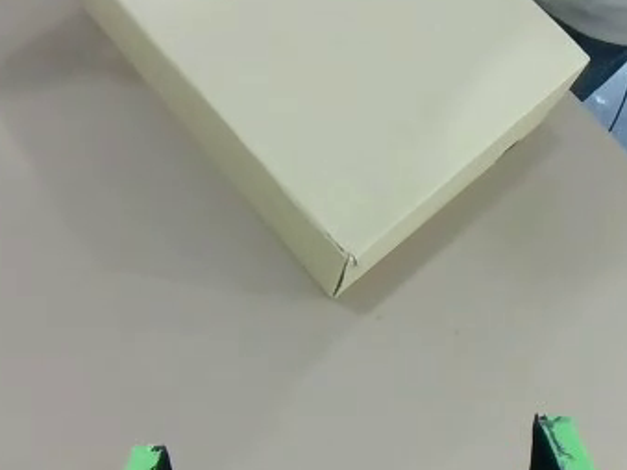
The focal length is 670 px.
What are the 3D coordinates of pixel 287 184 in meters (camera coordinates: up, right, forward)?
(0.029, -0.015, 0.382)

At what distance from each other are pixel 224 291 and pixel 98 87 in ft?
0.655

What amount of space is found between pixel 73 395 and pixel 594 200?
17.02 inches

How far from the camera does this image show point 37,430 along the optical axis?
449 millimetres

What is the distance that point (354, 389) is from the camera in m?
0.469

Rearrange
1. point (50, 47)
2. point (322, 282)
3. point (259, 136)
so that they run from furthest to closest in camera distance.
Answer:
point (50, 47)
point (322, 282)
point (259, 136)

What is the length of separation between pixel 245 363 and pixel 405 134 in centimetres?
19.9

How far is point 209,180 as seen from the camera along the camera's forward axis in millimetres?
507

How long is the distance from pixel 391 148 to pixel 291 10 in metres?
0.113

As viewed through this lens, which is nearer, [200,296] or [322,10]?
[322,10]

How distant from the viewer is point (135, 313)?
1.563 feet

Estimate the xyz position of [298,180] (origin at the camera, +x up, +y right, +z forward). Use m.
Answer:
(0.031, -0.009, 0.383)

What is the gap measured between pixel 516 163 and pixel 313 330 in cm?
21.1

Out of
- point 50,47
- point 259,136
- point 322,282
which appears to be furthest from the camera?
point 50,47

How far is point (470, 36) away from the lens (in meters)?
0.413

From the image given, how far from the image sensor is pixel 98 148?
51.0 centimetres

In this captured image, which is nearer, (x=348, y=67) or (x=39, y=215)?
(x=348, y=67)

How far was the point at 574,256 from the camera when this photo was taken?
19.81 inches

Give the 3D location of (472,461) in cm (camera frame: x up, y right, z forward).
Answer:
(-16.3, 11.3, 45.7)

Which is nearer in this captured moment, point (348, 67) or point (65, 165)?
point (348, 67)

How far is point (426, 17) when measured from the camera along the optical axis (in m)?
0.415

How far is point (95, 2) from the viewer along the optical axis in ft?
1.601

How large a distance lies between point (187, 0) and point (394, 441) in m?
0.330
